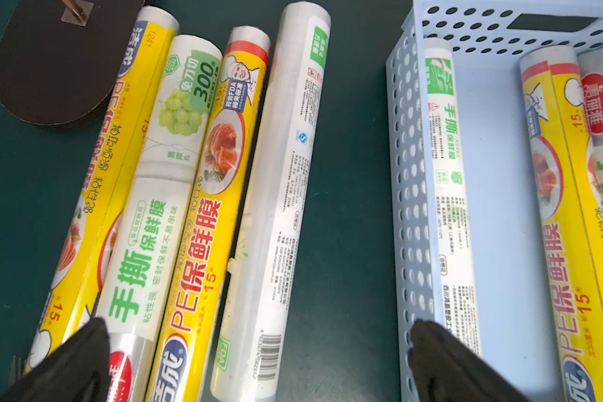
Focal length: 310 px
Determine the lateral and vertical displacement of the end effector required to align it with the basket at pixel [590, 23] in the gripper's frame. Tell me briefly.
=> Move 28.0 cm to the right and 6.6 cm up.
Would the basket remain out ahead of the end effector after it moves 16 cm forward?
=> yes
